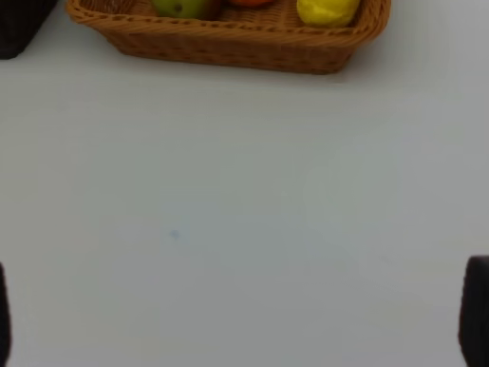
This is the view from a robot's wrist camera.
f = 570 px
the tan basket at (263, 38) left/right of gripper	Right
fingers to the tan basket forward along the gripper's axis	0.386 meters
